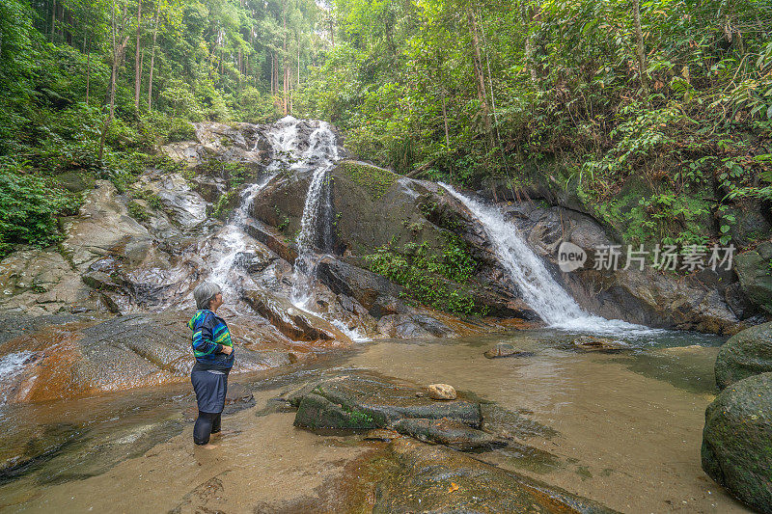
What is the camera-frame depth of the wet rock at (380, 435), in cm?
282.6
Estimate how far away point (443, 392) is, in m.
3.398
